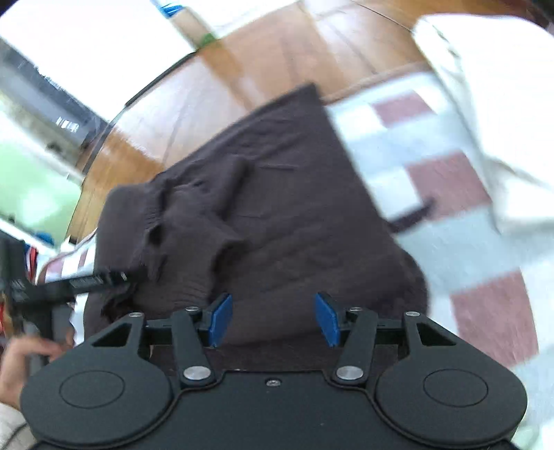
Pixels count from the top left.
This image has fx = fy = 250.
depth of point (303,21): 0.598 m
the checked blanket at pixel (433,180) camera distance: 0.217 m
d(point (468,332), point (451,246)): 0.076 m
